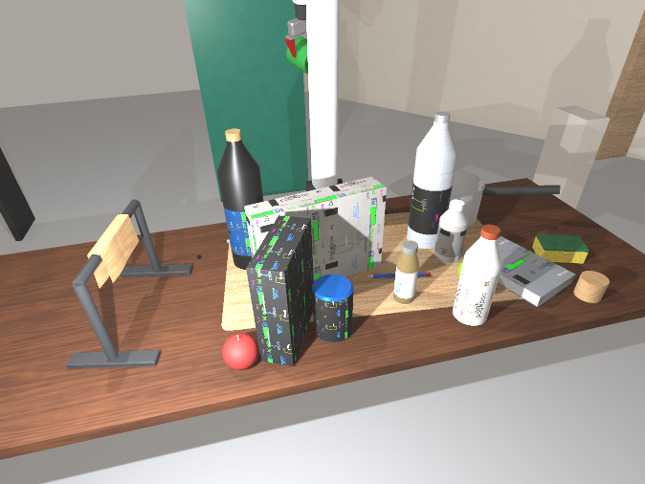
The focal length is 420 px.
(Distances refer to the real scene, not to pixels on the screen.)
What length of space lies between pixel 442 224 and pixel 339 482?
782mm

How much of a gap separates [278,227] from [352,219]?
0.646ft

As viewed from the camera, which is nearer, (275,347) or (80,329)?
(275,347)

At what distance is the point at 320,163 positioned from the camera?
3.164 feet

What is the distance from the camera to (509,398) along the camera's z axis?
1.37 metres

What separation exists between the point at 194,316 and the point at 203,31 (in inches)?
67.53

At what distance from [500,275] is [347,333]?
1.201 feet

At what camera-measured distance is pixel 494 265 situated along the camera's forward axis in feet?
2.36

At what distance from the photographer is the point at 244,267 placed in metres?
0.95

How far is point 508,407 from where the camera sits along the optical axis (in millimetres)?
1341

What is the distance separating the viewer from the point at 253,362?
704mm

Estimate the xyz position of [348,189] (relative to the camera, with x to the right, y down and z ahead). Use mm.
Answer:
(53, -105, 841)

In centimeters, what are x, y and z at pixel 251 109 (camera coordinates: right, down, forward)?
(-39.2, -72.7, 229.9)

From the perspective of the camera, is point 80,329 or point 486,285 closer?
point 486,285

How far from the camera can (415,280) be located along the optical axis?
2.708 ft

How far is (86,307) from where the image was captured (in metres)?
0.66
